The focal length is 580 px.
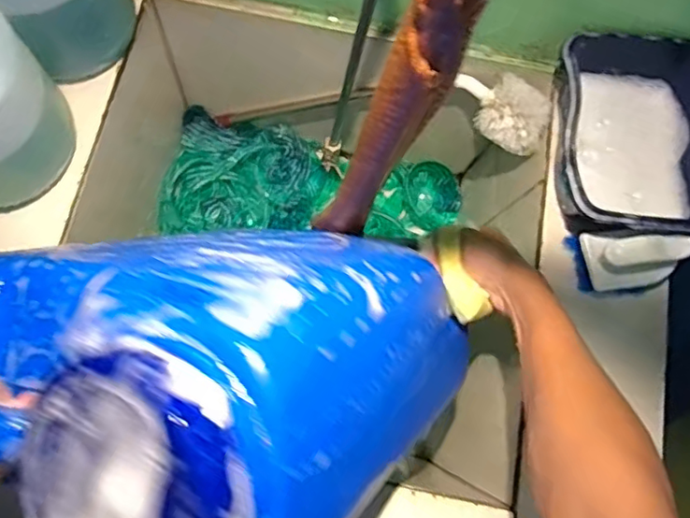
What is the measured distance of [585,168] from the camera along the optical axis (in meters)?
0.613

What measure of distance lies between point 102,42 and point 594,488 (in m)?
0.557

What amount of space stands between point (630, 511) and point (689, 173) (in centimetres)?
41.0

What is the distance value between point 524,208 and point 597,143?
0.112 meters

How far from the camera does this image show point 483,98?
2.260 feet

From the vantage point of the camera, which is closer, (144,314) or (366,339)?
(144,314)

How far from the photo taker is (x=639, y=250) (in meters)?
0.567

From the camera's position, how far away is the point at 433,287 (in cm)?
48.6

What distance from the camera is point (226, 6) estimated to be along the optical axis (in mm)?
640

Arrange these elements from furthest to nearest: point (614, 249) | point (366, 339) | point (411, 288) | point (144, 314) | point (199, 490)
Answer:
point (614, 249)
point (411, 288)
point (366, 339)
point (144, 314)
point (199, 490)

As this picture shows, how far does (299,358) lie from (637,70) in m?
0.543

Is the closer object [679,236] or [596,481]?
[596,481]

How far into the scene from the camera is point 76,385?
0.262m

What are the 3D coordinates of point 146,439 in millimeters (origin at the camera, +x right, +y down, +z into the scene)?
(-83, 74, 241)

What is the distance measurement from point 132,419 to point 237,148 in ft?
2.414

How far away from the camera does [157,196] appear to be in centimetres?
86.5

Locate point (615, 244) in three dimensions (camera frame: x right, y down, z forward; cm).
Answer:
(25.7, -1.6, 57.6)

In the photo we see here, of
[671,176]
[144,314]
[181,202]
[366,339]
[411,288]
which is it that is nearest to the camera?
[144,314]

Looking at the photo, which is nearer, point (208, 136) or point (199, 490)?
point (199, 490)

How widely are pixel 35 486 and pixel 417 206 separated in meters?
0.781

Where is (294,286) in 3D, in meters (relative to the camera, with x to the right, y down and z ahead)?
(-0.028, 0.014, 0.318)

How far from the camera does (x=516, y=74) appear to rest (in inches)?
27.10

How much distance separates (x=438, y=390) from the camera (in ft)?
1.655
